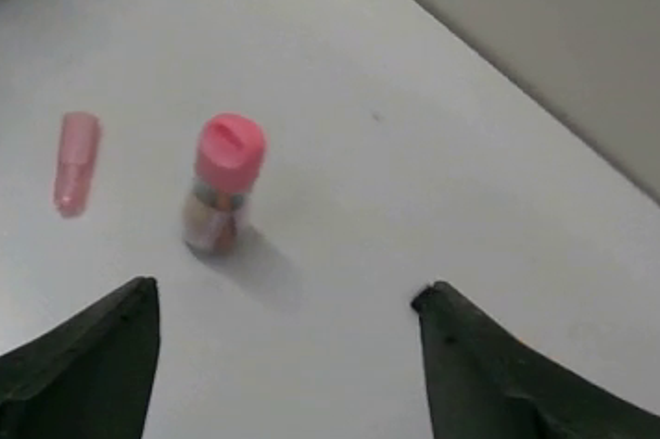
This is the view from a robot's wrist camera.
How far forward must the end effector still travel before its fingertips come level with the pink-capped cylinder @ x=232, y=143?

~23.1 centimetres.

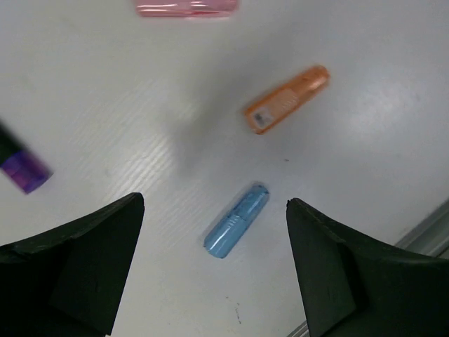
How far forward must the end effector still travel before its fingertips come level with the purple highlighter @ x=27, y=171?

~7.2 centimetres.

